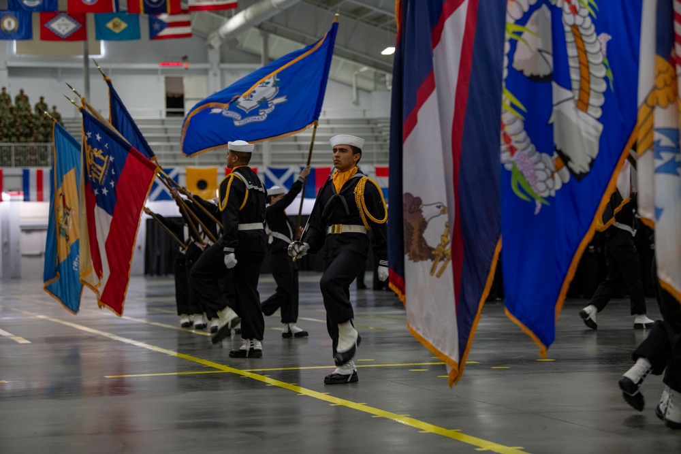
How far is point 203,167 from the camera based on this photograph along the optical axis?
3275cm

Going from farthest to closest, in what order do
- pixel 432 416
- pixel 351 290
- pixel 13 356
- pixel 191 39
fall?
pixel 191 39 → pixel 351 290 → pixel 13 356 → pixel 432 416

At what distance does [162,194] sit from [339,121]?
11.7m

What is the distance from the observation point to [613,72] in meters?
4.79

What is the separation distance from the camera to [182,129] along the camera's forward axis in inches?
469

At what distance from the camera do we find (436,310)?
5.21m

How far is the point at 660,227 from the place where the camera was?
4477 millimetres

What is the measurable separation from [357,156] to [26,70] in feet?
121

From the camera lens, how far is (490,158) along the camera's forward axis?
16.4 feet

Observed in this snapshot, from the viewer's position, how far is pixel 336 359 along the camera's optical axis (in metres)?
7.30

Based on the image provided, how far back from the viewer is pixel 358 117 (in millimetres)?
42906

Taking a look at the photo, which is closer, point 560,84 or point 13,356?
point 560,84

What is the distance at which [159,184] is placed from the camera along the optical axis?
108ft

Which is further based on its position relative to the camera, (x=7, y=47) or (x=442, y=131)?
(x=7, y=47)

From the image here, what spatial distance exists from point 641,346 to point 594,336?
5150mm

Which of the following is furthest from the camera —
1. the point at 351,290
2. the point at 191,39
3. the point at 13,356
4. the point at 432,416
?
the point at 191,39

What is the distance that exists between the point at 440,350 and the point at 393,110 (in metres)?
1.32

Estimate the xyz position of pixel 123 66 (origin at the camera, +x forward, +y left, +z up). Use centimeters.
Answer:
(4247, 905, 670)

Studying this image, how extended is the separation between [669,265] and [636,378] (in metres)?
1.23

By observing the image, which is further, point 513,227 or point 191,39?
point 191,39

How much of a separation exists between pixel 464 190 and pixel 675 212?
1047 mm

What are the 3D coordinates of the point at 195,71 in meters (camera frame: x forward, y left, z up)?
(43.28, 6.15, 6.63)

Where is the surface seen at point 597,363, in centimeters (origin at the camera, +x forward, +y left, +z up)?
(817, -206, -110)
